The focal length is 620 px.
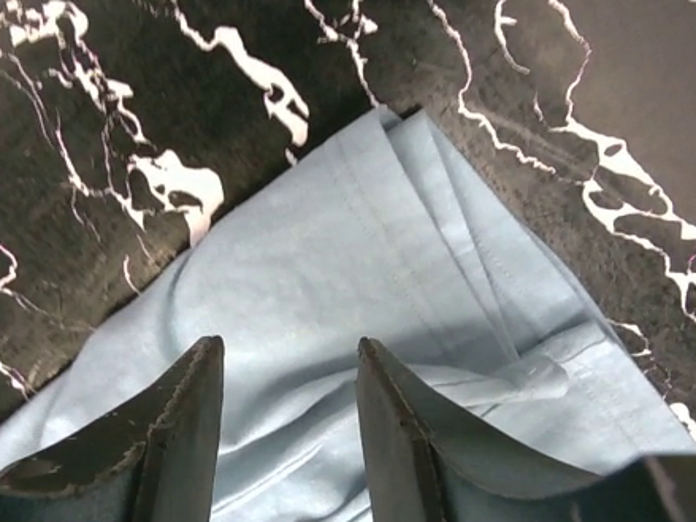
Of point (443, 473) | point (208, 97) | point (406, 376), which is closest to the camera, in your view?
point (443, 473)

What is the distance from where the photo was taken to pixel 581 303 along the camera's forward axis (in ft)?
0.862

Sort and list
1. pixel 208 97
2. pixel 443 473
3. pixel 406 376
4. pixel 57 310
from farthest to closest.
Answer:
pixel 57 310
pixel 208 97
pixel 406 376
pixel 443 473

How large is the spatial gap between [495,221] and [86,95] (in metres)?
0.168

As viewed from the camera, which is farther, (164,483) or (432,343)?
(432,343)

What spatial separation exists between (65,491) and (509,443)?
5.7cm

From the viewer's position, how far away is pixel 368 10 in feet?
0.746

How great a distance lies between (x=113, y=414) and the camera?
0.094 meters

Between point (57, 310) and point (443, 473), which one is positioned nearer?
point (443, 473)

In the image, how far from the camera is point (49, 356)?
0.273 metres

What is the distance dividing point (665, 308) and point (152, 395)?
233 millimetres

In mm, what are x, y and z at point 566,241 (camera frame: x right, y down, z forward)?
(87, -8, 258)

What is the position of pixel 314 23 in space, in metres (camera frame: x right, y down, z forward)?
(-0.013, -0.087, 0.229)

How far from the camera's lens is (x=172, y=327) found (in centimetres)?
24.9

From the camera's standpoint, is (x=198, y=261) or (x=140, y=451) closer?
(x=140, y=451)

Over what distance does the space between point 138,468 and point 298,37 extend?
0.190 metres

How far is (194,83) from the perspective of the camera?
9.24 inches

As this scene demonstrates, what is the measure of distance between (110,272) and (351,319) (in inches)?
4.14

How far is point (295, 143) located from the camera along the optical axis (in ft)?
0.798

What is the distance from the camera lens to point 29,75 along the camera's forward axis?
0.232 meters

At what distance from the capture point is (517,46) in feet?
0.764

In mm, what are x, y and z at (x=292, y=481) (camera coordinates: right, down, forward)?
(-27, 105, 293)
